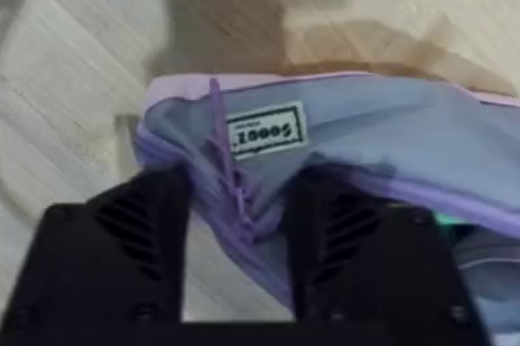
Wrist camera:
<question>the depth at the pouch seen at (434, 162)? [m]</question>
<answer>0.197 m</answer>
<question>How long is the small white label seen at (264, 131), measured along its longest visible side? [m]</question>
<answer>0.033 m</answer>
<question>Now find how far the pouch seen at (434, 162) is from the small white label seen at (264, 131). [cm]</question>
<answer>7.0 cm</answer>
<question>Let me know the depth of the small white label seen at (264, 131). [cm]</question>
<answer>21.3 cm</answer>
